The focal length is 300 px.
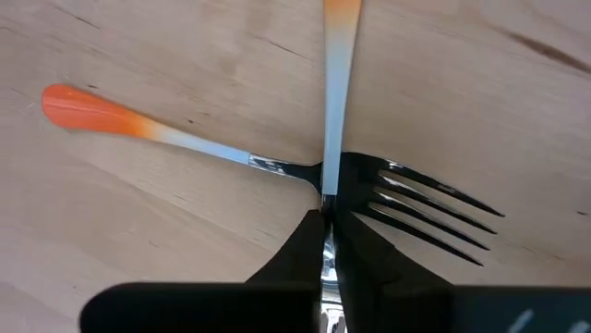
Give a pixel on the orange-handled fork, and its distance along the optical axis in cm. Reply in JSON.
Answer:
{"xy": [278, 166], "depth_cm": 11.0}

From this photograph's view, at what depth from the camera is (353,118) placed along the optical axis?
99 mm

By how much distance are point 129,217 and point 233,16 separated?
0.096 meters

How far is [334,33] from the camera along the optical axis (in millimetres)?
94

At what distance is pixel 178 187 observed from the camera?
0.122 m

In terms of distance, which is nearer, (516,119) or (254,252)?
(516,119)

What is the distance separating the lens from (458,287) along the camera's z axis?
3.6cm

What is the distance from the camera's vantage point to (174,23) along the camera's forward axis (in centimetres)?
10.6

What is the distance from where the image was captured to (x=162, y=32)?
108 mm

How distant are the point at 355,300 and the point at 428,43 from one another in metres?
0.076

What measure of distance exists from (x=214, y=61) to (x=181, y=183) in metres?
0.050

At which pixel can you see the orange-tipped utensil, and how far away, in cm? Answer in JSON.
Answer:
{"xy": [332, 111], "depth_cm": 9.9}

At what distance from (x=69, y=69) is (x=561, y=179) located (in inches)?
7.16

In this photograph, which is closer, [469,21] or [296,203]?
[469,21]

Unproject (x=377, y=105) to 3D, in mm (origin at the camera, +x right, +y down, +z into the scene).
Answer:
(25, -20, 96)

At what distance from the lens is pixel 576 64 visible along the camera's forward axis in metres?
0.081

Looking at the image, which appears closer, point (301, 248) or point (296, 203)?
point (301, 248)

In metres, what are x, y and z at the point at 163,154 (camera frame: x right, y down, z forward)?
(-0.054, -0.006, 0.120)

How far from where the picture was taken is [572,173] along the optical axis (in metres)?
0.087
